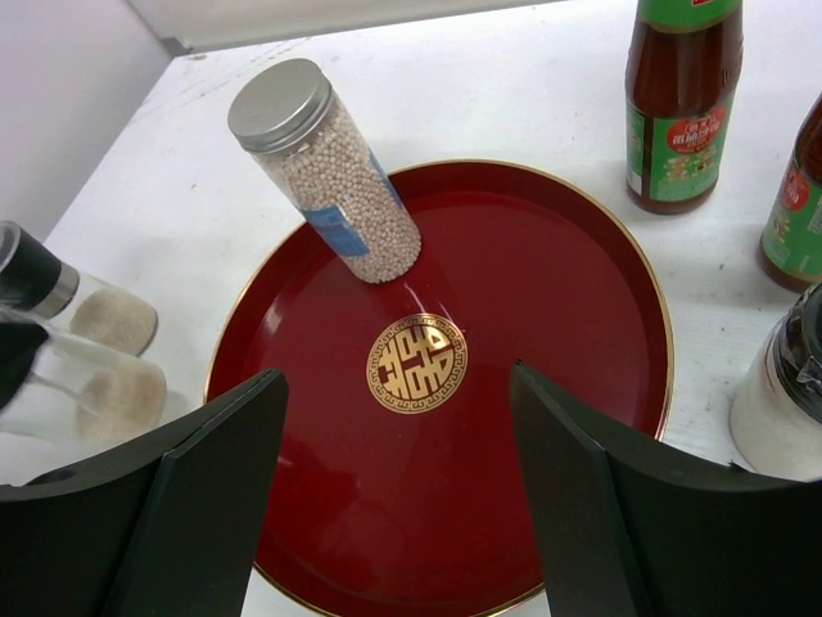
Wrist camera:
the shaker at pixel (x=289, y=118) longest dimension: 15 cm.
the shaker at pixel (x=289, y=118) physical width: 5 cm.
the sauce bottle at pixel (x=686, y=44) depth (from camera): 22 cm.
